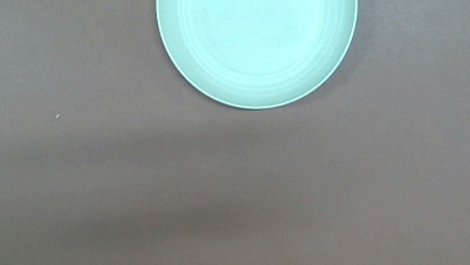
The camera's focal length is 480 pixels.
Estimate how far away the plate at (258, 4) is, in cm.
54.2
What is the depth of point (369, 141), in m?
0.589
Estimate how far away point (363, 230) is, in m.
0.617
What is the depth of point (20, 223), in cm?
63.6
